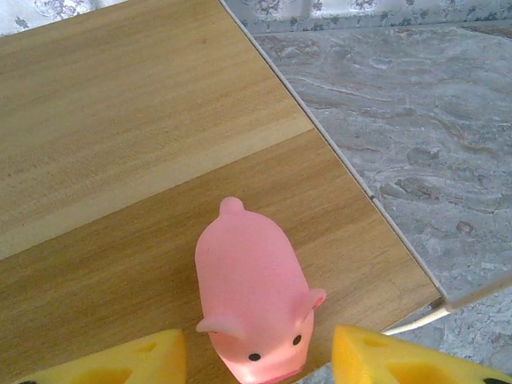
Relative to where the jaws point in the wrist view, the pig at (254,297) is 21 mm up.
